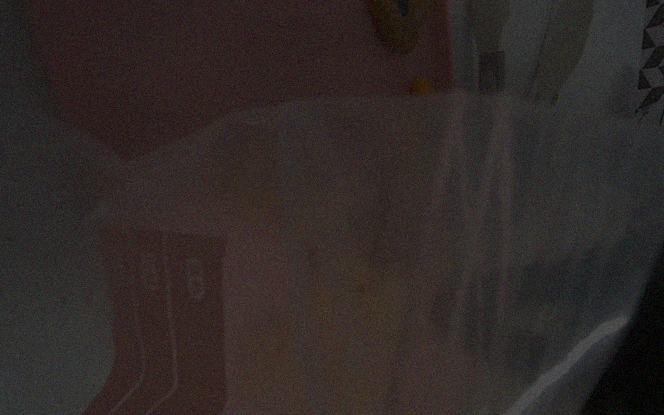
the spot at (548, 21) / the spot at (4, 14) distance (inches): 17.4
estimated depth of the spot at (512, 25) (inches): 15.3
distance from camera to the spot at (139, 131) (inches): 7.0
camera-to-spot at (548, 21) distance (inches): 17.2
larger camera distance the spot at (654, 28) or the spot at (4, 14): spot at (654, 28)
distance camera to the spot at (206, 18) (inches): 7.7
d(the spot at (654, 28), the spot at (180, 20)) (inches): 28.8
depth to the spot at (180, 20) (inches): 7.4
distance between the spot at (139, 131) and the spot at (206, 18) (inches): 2.2
